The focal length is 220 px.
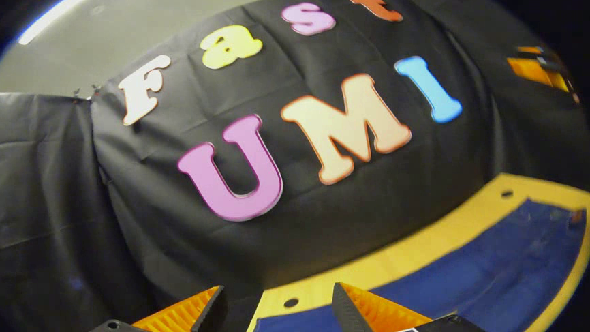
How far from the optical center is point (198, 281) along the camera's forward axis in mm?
724

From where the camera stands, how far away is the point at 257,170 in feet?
2.25

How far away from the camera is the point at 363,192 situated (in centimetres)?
67.3

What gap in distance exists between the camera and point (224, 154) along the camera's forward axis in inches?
27.23

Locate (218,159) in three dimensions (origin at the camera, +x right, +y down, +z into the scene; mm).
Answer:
(-252, -28, 692)

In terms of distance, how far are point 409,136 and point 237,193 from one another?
0.62 metres

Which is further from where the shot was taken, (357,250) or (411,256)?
(357,250)

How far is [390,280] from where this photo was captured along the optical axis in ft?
1.63

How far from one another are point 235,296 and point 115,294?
60.0cm

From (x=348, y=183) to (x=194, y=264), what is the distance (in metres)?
0.68

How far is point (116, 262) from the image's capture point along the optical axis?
649 mm

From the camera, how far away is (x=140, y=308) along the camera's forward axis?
0.63 meters

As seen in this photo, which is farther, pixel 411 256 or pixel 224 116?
pixel 224 116

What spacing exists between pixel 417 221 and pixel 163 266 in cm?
105.8

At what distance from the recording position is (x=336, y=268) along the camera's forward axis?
0.70 meters

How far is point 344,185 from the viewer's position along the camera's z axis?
0.67 metres

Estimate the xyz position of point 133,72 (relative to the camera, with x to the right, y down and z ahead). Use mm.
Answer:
(-710, -527, 711)

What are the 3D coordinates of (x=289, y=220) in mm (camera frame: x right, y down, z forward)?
(-18, 200, 687)

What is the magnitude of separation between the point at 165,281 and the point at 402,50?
146.4 cm

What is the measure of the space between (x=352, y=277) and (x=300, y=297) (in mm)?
191
